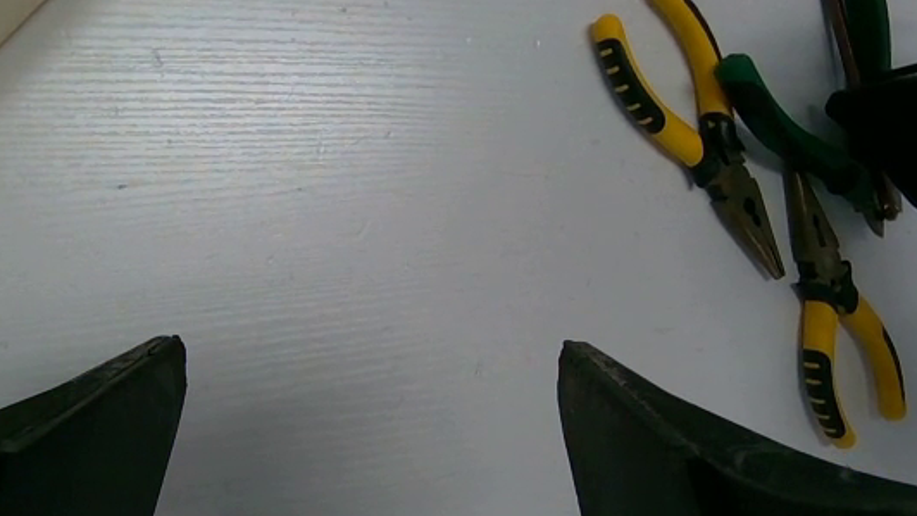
Operator: Say whether the arm needs to shift left or right to align with the yellow pliers at (x=709, y=152).
Robot: right
Operator: how far is the yellow pliers at (x=709, y=152) in front of gripper along the direction its pointing
Give it in cm. Number only.
Robot: 17.5
